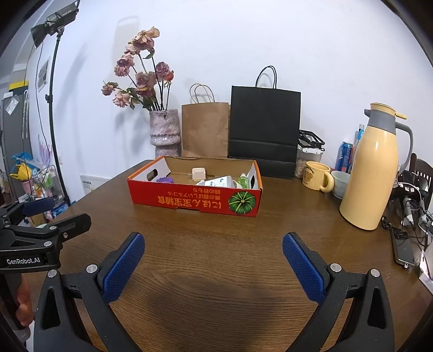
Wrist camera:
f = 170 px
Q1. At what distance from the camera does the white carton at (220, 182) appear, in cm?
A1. 38.3 cm.

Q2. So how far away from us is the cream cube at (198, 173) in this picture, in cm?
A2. 53.6 cm.

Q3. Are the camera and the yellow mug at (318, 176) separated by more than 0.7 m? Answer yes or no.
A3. No.

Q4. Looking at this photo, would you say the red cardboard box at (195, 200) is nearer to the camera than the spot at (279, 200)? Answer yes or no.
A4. Yes.

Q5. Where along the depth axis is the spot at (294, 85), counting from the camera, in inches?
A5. 21.0 in.

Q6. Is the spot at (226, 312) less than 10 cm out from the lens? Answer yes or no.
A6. No.

